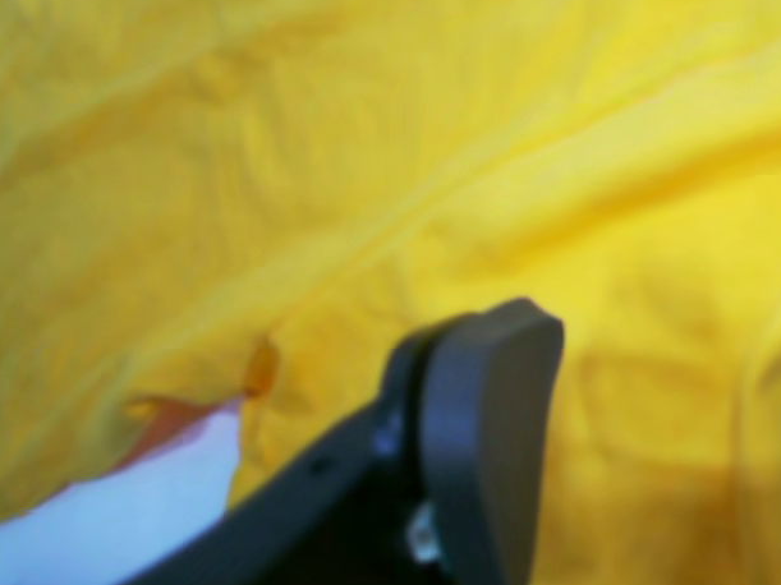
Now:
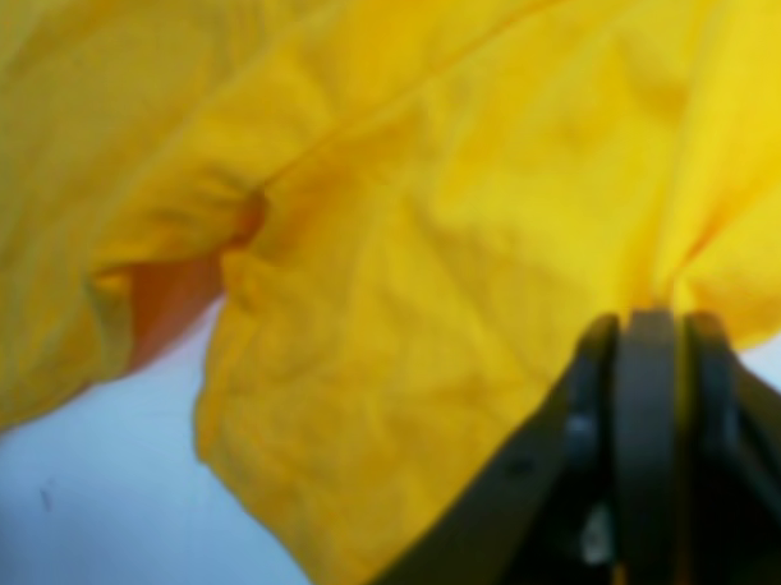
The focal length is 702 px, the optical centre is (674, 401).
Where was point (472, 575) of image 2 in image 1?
on the gripper
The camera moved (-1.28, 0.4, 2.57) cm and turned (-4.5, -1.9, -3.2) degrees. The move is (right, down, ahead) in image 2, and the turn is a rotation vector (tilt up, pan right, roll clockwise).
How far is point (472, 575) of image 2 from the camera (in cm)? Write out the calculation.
Match in image 1: it moves with the camera, so can't triangulate
Estimated depth ≈ 6.7 cm
